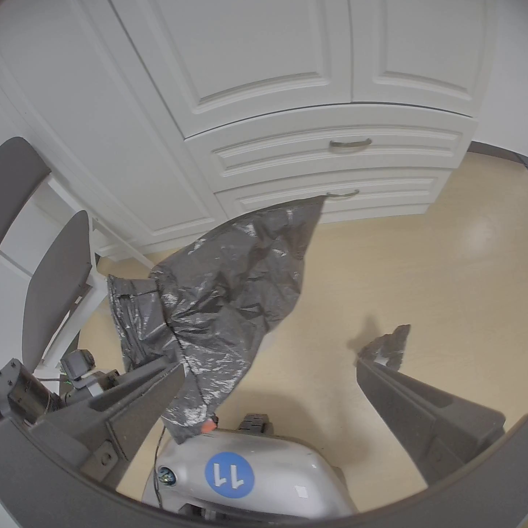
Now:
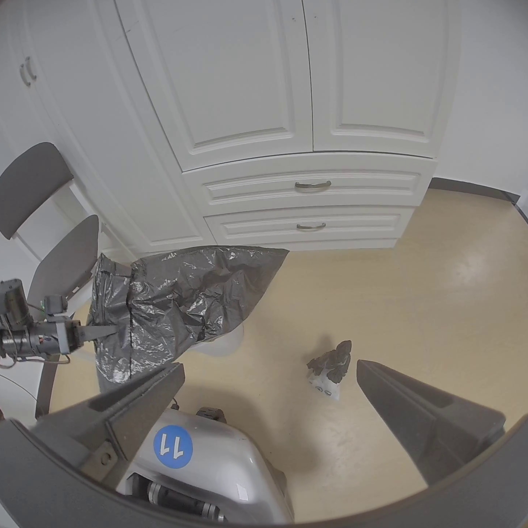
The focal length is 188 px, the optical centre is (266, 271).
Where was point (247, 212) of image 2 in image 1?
[268, 182]
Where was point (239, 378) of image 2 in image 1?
[280, 375]
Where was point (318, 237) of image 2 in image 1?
[349, 206]
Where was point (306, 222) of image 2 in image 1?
[339, 189]
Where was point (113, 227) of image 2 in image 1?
[106, 221]
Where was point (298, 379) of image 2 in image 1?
[345, 368]
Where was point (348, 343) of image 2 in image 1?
[407, 327]
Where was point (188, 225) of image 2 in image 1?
[196, 205]
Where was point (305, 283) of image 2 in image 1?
[339, 259]
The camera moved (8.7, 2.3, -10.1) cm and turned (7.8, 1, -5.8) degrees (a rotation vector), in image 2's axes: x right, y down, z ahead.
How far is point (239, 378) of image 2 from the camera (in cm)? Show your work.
In image 1: (280, 375)
Lens distortion: too large to triangulate
Depth ≈ 57.7 cm
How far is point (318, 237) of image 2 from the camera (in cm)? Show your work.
In image 1: (349, 206)
Lens distortion: too large to triangulate
Depth ≈ 74.1 cm
